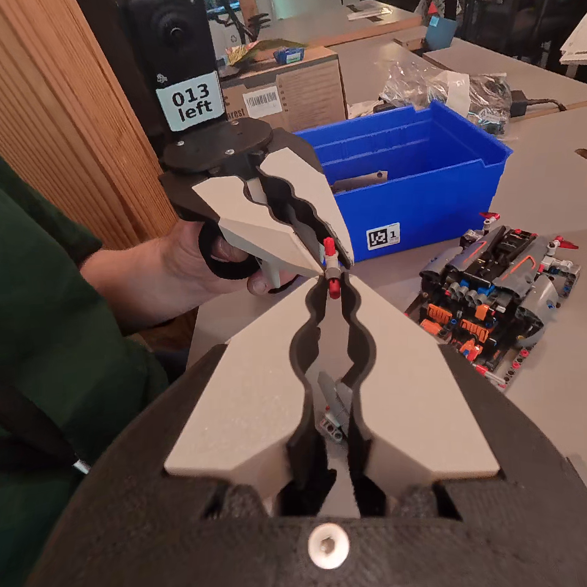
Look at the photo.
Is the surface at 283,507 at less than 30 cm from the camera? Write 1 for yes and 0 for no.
1

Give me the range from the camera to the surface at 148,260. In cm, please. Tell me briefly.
32.4 cm or so.

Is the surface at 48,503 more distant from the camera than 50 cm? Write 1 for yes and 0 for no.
0

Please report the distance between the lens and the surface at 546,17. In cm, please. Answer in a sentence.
That's 196.2 cm.

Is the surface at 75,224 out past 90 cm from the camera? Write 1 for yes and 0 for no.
0

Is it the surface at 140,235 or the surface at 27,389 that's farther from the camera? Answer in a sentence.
I think the surface at 140,235.

